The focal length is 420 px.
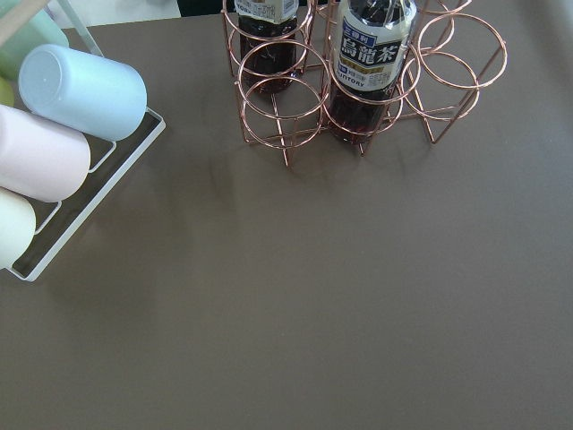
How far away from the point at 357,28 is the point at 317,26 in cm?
23.0

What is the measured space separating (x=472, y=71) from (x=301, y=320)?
347 millimetres

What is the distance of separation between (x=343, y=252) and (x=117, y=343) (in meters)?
0.251

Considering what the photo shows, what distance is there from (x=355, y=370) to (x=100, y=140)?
0.377 meters

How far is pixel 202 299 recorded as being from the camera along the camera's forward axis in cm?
43.5

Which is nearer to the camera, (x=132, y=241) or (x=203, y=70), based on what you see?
(x=132, y=241)

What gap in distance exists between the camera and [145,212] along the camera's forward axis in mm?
460

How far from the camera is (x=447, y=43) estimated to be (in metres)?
0.540

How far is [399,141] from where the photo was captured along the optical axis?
1.629ft

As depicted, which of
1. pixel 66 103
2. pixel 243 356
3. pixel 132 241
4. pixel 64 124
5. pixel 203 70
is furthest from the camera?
pixel 203 70

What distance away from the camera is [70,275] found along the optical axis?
43.7 cm

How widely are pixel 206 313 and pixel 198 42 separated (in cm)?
33.5

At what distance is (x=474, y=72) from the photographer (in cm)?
52.9

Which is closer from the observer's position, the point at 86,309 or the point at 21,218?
the point at 21,218

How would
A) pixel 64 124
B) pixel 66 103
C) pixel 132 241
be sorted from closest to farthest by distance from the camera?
1. pixel 66 103
2. pixel 64 124
3. pixel 132 241

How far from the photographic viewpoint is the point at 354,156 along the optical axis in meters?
0.489

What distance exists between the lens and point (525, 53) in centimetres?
54.0

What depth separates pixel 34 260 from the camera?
1.437 ft

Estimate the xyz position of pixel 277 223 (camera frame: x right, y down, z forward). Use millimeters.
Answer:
(-11, 7, 461)

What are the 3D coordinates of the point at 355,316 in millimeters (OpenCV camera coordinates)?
(72, 104, 435)

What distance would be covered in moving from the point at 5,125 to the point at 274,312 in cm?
28.7

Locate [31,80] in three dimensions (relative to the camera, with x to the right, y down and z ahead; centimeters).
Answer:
(-20.3, -10.9, 32.9)

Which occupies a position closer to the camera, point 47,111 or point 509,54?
point 47,111
